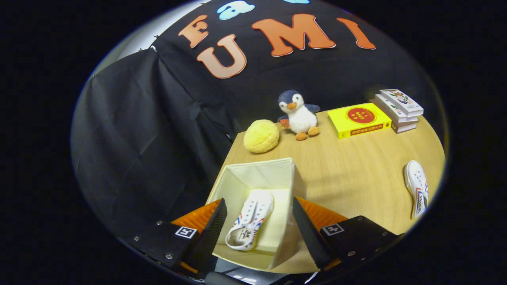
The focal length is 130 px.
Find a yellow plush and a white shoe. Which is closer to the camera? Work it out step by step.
Yellow plush: pixel (261, 137), depth ≈ 51.3 cm
White shoe: pixel (258, 206), depth ≈ 33.0 cm
Depths: 33.0 < 51.3
Answer: white shoe
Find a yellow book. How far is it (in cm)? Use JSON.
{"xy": [359, 119], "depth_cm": 40.1}
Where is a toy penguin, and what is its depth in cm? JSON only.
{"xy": [300, 111], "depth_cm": 47.6}
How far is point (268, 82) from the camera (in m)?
0.656
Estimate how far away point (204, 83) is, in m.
0.765
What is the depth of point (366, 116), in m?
0.391
